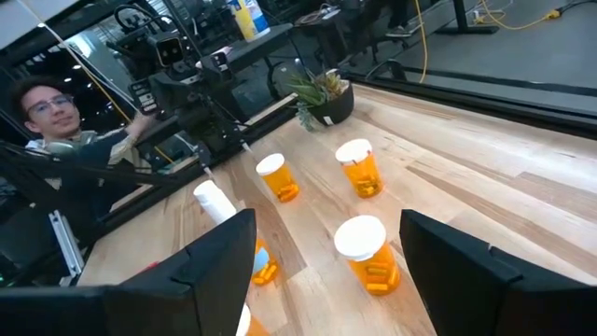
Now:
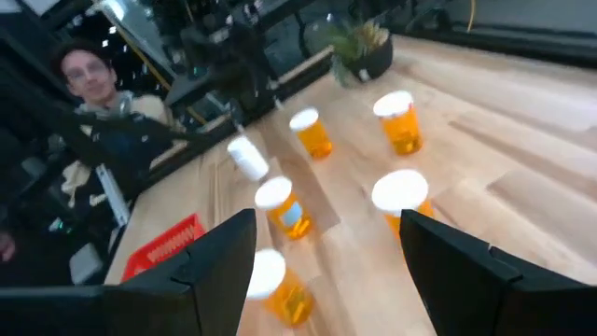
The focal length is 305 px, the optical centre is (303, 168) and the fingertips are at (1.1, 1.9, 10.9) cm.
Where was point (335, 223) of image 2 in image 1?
[301, 268]
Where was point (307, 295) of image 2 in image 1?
out of view
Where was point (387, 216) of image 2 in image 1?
[349, 260]
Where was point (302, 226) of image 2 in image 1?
[269, 271]
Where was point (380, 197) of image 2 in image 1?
[342, 242]
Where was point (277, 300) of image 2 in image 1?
out of view
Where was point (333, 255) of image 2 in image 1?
[299, 301]
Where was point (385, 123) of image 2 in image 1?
[347, 168]
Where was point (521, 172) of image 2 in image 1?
[470, 213]
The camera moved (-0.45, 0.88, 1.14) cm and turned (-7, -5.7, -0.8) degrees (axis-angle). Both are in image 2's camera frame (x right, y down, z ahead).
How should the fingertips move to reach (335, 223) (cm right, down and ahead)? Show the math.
In image 1: (301, 268)
Lens distortion: small
Without the rotation = (301, 268) rotated by (7, 5.7, 0.8) degrees = (330, 229)
Shift in y = 229 - 223 = 6 px, too small to triangulate
Estimated depth ~ 35.1 cm
Right of the camera = (x - centre x) * depth / focal length = (335 - 303) * 35.1 / 305 = 3.7 cm
Down from the camera = (y - centre y) * depth / focal length = (223 - 168) * 35.1 / 305 = 6.3 cm
From the fingertips = (right, down, depth) - fingertips = (3.7, 6.3, 35.1) - (1.1, 1.9, 10.9) = (2.6, 4.4, 24.2) cm
Between the fingers? no
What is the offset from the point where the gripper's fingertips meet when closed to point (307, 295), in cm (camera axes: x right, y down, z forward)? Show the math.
In image 1: out of view, so can't triangulate
Estimated depth ~ 28.8 cm
Right of the camera = (x - centre x) * depth / focal length = (307 - 303) * 28.8 / 305 = 0.4 cm
Down from the camera = (y - centre y) * depth / focal length = (295 - 168) * 28.8 / 305 = 12.0 cm
From the fingertips = (right, down, depth) - fingertips = (0.4, 12.0, 28.8) - (1.1, 1.9, 10.9) = (-0.7, 10.1, 17.9) cm
Between the fingers? no
